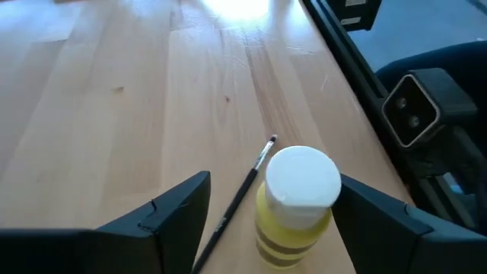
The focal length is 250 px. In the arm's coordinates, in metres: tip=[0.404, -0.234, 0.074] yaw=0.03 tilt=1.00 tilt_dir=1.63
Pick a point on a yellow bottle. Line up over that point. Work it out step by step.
Yellow bottle: at (298, 191)
Spot straight below the gripper: (268, 182)
Error right in the image ≈ 0.009 m
Error up in the image ≈ -0.014 m
Image right, in the arm's axes = (cos(yaw), sin(yaw)) = (cos(0.03), sin(0.03)) = (1.000, 0.030)
Image up, in the arm's axes = (-sin(yaw), cos(yaw)) = (-0.030, 1.000)
Move = error right * image right + error up * image up = 0.009 * (1.000, 0.030) + (-0.014) * (-0.030, 1.000) = (0.009, -0.014) m
New position = tip + move = (0.404, -0.234) + (0.009, -0.014) = (0.413, -0.248) m
Length of the move = sqrt(0.009^2 + (-0.014)^2) = 0.017 m
Lined up before moving (within 0.02 m)? 0.017 < 0.02, so yes
